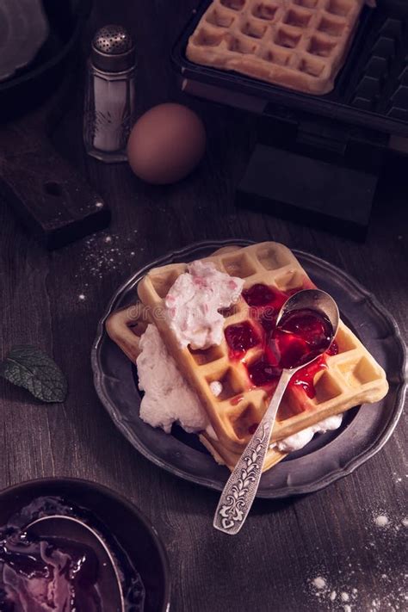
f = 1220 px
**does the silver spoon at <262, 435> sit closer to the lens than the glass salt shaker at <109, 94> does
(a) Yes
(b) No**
a

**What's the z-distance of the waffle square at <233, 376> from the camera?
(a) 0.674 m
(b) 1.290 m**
a

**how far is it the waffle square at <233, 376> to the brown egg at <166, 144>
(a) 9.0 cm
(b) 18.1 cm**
b

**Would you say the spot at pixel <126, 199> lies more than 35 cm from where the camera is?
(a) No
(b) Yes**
b

